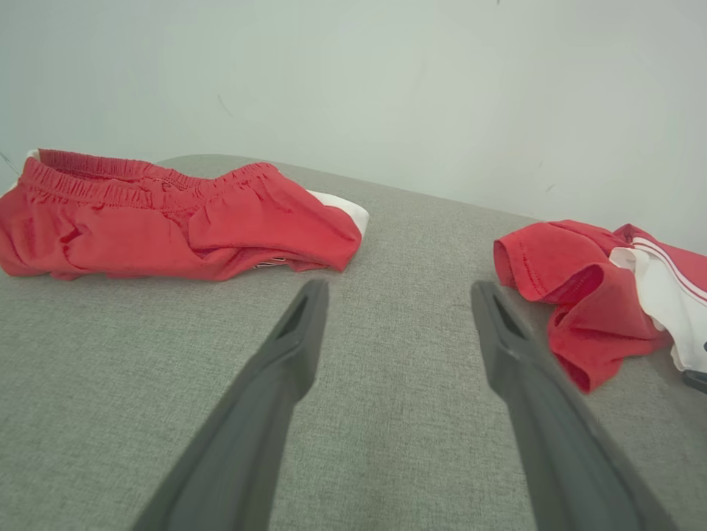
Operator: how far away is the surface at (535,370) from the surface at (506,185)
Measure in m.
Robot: Roughly 0.623 m.
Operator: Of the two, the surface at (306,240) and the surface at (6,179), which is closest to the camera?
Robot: Pretty sure it's the surface at (306,240).
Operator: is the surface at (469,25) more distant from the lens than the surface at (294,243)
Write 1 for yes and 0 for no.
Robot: 1
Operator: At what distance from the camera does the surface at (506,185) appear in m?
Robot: It's 0.621 m away.
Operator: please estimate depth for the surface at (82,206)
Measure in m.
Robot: About 0.268 m from the camera.
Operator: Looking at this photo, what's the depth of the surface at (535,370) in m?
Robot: 0.069 m.
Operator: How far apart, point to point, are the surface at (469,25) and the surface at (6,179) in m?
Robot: 0.951 m
